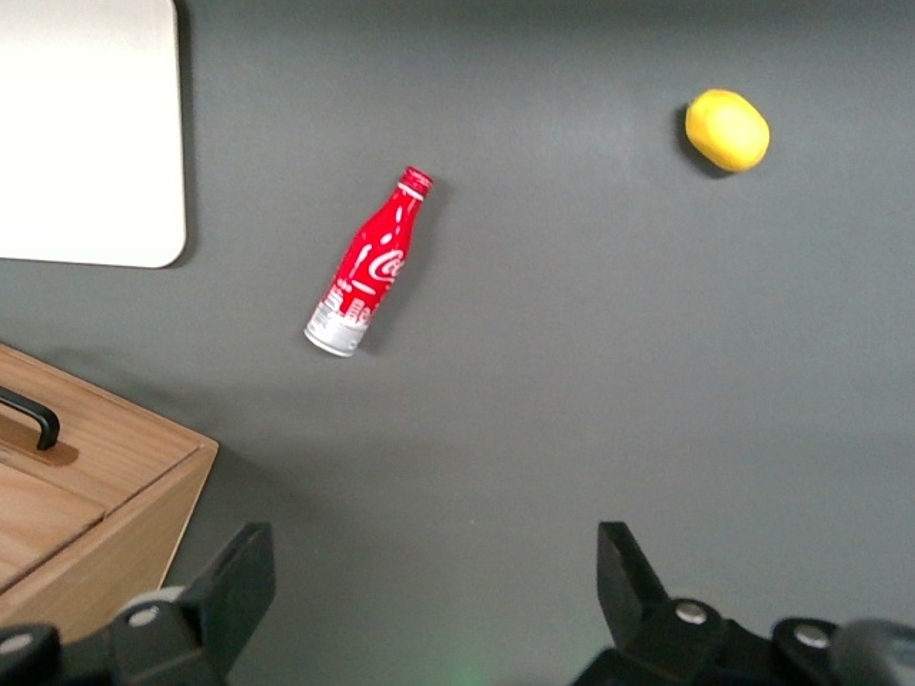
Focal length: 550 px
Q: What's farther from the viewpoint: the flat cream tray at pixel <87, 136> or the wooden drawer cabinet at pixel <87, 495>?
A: The flat cream tray
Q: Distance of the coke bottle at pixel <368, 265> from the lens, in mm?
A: 511 millimeters
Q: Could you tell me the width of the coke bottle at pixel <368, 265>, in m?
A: 0.053 meters
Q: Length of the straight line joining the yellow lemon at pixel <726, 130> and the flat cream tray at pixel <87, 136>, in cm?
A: 59.7 centimeters
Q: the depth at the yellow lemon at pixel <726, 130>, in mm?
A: 481 millimeters
